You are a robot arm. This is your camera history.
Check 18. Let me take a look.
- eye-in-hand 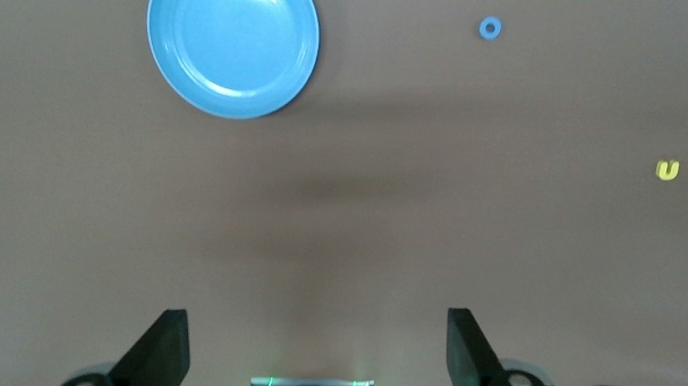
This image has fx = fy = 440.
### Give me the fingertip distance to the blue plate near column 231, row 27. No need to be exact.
43cm

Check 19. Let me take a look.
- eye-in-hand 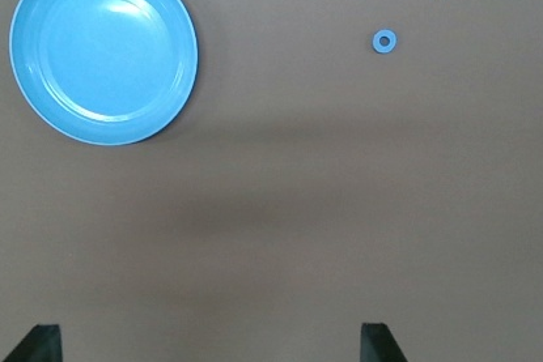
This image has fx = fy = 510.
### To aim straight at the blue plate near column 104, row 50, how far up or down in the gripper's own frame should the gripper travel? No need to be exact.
13cm up

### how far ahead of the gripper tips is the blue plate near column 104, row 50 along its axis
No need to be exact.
39cm

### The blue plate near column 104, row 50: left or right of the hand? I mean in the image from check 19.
left

